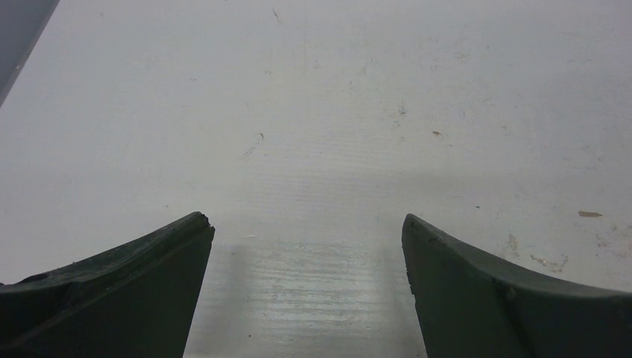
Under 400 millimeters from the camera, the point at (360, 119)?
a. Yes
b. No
a.

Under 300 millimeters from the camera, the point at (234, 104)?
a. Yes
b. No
a.

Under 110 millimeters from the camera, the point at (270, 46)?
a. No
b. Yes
a.

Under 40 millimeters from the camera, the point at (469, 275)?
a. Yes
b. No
b.

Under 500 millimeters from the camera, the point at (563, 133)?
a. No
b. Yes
b.

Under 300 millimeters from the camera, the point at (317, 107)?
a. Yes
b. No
a.

